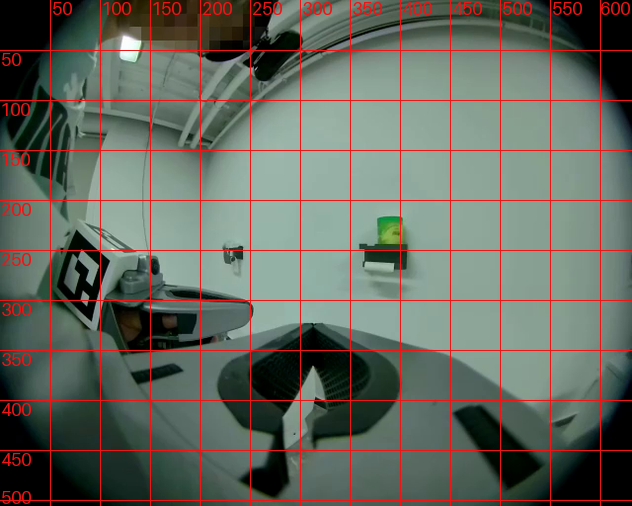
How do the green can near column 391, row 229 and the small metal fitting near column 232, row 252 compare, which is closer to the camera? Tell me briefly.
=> The green can is nearer the lens.
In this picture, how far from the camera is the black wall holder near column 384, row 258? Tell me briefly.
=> Somewhere near 511 mm.
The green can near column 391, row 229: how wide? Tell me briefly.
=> About 88 mm, judging by the image.
